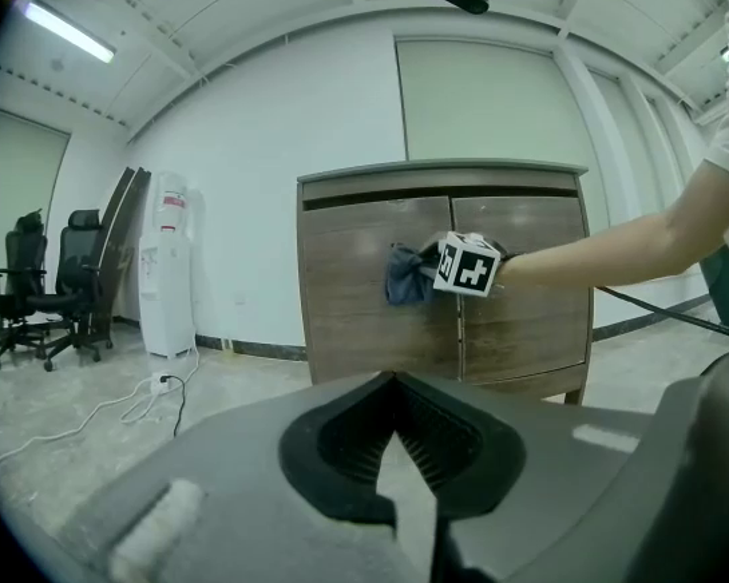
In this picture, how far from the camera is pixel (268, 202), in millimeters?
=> 1105 mm.
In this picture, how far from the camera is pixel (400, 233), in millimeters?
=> 435 mm.
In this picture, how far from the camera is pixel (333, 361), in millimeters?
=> 499 mm.
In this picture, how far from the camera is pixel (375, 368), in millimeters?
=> 479 mm.
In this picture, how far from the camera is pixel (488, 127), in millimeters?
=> 932 mm.
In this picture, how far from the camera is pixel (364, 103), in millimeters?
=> 916 mm.
